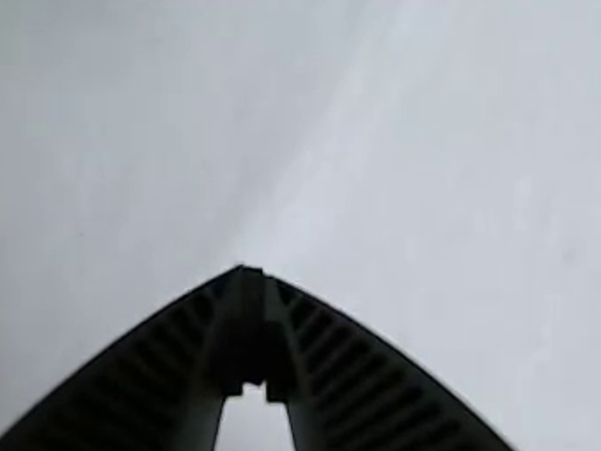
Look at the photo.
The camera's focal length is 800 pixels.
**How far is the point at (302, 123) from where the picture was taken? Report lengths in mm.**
210 mm

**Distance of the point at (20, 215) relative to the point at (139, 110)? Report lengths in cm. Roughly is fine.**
4 cm

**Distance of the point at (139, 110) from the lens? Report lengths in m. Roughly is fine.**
0.21 m

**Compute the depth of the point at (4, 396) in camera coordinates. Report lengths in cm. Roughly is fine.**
22 cm

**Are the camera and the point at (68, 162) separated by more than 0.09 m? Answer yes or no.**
yes

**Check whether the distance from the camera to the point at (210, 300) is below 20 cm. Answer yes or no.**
yes

